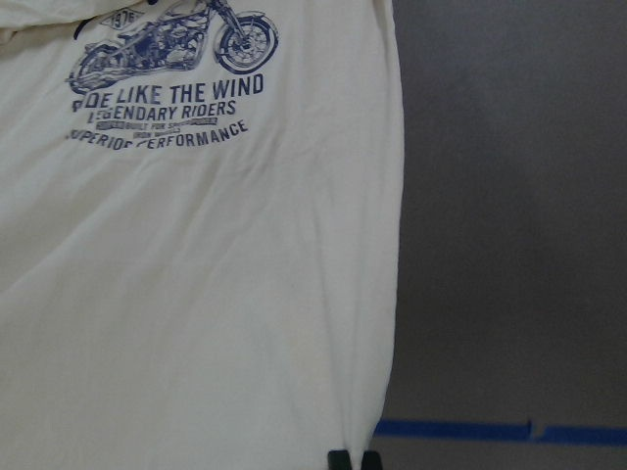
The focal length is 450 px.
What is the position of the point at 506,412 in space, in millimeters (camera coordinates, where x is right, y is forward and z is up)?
(113, 267, -106)

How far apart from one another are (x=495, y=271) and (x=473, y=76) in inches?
5.20

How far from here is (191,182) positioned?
0.308 meters

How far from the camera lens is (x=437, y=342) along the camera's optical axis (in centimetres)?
28.1

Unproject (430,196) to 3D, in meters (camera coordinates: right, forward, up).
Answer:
(0.076, 0.298, 0.025)

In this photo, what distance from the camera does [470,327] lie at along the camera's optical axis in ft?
0.916

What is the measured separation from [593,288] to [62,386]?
333mm

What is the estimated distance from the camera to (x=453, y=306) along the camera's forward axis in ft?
0.928

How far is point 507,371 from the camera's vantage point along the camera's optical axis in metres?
0.271

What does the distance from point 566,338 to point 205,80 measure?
294 millimetres

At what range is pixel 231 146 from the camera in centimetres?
30.9

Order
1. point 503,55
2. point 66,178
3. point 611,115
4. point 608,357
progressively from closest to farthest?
1. point 608,357
2. point 611,115
3. point 503,55
4. point 66,178

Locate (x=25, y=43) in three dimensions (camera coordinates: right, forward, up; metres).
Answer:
(-0.245, 0.383, 0.162)

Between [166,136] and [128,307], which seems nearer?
[128,307]

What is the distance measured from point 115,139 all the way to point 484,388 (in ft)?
0.999

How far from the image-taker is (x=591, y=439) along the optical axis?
0.256 m

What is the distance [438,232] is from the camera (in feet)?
0.960

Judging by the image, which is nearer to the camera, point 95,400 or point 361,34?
point 95,400

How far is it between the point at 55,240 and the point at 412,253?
0.247 metres

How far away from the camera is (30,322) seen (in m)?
0.301

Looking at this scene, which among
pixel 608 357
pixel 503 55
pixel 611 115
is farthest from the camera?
pixel 503 55

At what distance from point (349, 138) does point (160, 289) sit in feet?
0.504

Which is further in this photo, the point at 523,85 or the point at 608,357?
the point at 523,85
